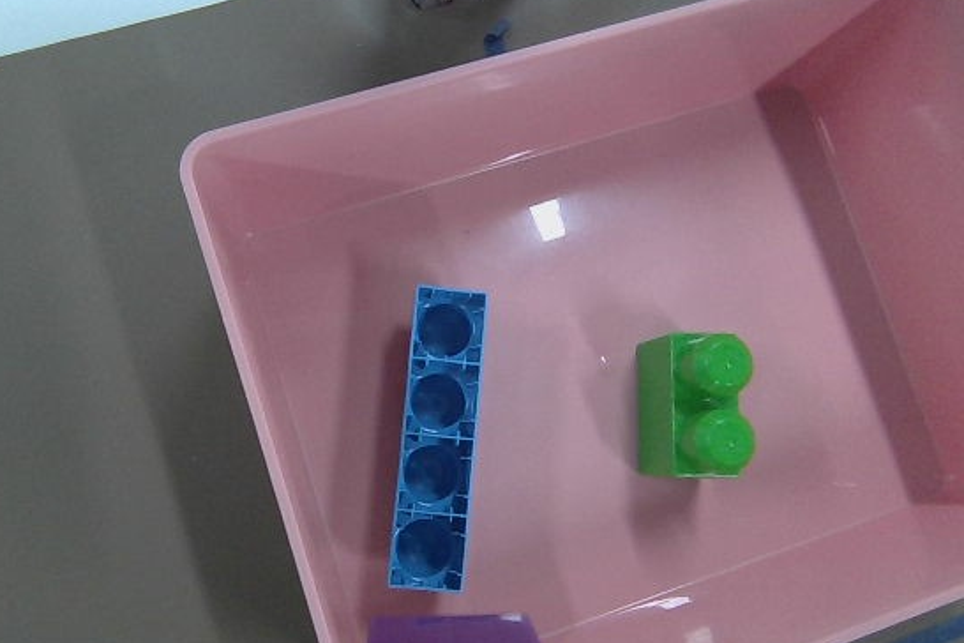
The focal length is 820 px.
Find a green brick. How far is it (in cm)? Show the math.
Position in the image: (694, 433)
Edges: (694, 332), (697, 475)
Span in the image = sqrt((697 - 694)^2 + (475 - 332)^2) = 143 px
Physical span: about 6.3 cm
Depth = focal length * physical span / span in the image = 820 * 6.3 / 143 = 36.1 cm
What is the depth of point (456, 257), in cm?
40.1
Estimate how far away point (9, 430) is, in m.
0.372
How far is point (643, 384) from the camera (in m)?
0.392
